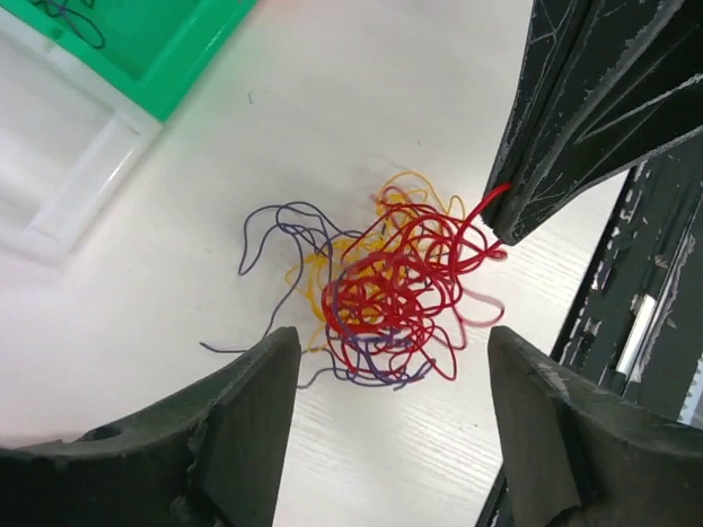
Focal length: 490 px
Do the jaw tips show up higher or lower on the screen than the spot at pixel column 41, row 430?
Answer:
higher
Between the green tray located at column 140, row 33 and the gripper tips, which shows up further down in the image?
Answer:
the gripper tips
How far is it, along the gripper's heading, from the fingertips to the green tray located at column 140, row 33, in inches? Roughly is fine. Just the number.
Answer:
12
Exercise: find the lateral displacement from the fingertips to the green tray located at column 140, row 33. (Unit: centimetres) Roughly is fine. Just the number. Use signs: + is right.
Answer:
-19
